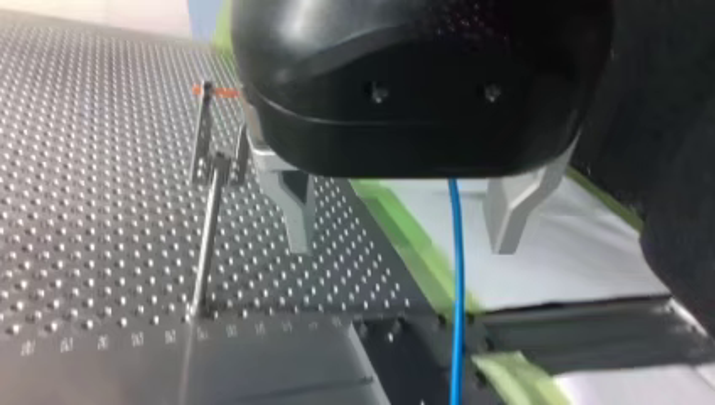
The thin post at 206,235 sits 33.4 cm from the camera.
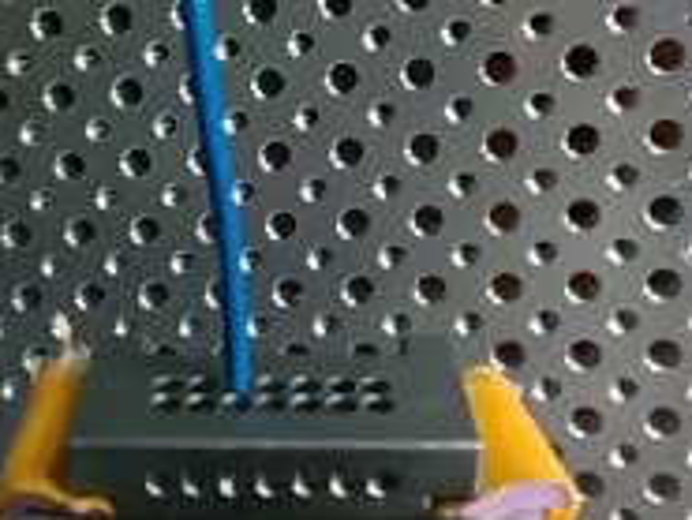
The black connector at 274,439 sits 11.0 cm from the camera.
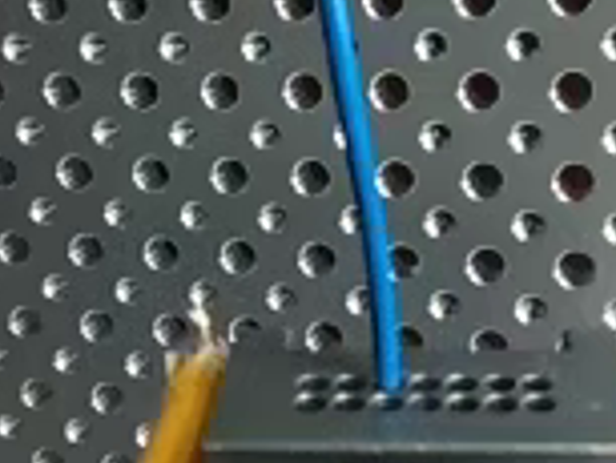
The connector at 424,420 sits 10.9 cm from the camera.
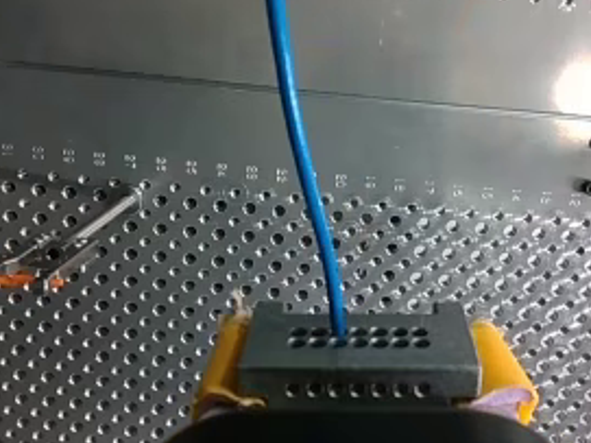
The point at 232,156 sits 44.2 cm from the camera.
